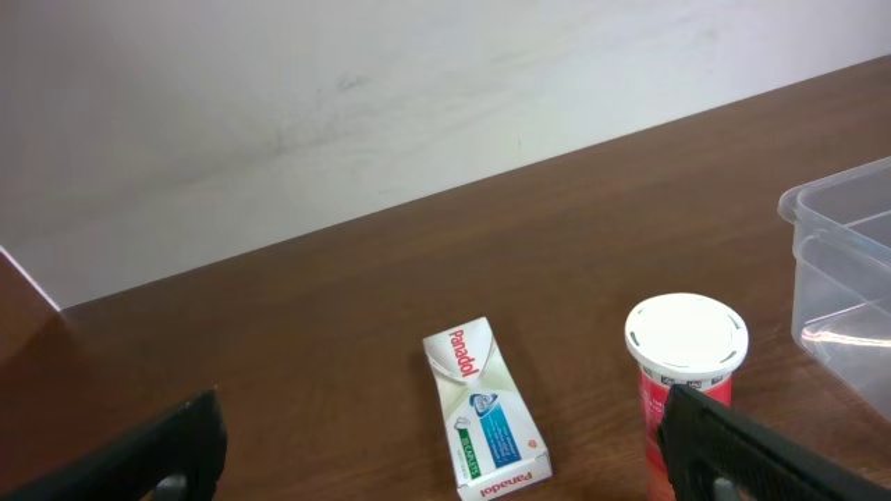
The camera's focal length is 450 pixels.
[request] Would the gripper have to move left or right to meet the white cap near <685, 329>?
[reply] right
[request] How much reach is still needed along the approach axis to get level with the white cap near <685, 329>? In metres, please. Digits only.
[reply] 0.048
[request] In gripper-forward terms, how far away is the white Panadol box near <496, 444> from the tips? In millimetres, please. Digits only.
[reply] 106
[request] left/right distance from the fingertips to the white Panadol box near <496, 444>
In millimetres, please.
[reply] right by 28
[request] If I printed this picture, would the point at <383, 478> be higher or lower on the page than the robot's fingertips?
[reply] lower
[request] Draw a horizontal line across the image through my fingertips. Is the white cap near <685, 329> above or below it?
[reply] above
